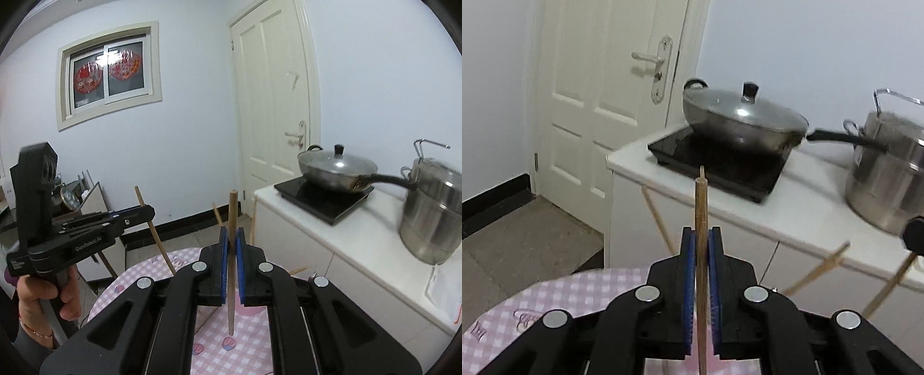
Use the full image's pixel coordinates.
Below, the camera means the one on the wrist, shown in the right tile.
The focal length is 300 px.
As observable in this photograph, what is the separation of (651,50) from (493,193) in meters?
1.221

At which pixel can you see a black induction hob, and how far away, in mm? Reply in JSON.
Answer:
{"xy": [724, 164], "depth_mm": 635}

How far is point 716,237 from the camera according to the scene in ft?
0.374

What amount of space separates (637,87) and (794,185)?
2.389ft

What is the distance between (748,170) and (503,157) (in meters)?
1.455

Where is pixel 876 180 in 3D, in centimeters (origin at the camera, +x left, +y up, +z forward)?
(-39.8, 0.7, 56.1)

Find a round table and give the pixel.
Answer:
(473, 346)

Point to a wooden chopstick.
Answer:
(700, 298)

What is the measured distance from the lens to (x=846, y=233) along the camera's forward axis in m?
0.550

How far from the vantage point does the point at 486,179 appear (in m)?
1.387

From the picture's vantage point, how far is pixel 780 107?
762mm

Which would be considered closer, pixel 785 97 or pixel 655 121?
pixel 785 97

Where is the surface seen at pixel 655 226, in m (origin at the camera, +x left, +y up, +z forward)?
(0.082, -0.085, 0.642)

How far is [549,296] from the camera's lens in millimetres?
380

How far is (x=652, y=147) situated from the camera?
627 mm

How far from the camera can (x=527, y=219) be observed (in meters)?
1.484

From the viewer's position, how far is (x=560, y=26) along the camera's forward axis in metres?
1.161

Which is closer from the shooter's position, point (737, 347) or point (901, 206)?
point (737, 347)

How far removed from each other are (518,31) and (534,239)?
3.555 ft

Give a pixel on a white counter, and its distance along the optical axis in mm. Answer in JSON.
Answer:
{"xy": [801, 221], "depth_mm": 563}

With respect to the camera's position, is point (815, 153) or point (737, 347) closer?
point (737, 347)
